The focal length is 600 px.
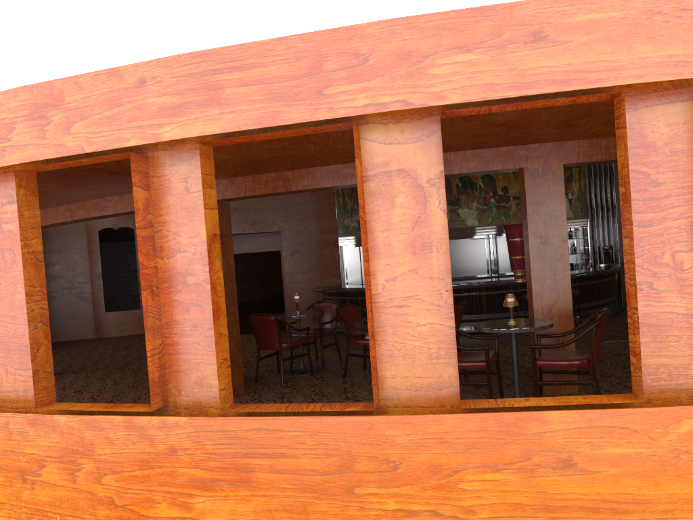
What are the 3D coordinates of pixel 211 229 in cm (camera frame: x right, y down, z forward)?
(-73, -21, 324)

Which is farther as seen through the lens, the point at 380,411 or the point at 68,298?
the point at 68,298

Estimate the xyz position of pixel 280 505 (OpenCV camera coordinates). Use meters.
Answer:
(-0.34, 1.22, 3.08)

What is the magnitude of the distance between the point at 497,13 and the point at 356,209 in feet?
39.4

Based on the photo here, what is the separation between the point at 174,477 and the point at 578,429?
2089 millimetres

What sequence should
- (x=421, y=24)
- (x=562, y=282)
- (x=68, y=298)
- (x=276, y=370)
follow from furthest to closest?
(x=68, y=298) > (x=276, y=370) > (x=562, y=282) > (x=421, y=24)

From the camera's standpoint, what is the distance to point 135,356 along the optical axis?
31.9ft

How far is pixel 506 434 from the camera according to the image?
2831mm

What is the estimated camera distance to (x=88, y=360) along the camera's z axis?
9664 millimetres

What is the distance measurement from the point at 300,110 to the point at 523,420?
184 centimetres

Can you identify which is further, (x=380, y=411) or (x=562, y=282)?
(x=562, y=282)

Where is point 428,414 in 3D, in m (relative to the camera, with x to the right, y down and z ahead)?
(0.43, 0.75, 3.11)

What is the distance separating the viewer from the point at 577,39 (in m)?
2.72

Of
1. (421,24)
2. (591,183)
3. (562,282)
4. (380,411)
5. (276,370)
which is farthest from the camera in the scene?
(591,183)

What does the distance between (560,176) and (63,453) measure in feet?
14.5

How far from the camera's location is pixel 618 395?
294cm

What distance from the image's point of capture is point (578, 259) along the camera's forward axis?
15.2 metres

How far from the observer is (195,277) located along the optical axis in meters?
3.39

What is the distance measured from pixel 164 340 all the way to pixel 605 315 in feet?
10.6

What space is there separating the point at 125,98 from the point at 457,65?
5.75 feet

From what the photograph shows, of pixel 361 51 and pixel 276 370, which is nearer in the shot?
pixel 361 51

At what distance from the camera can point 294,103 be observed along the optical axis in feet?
9.75

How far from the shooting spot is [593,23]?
2.71 m
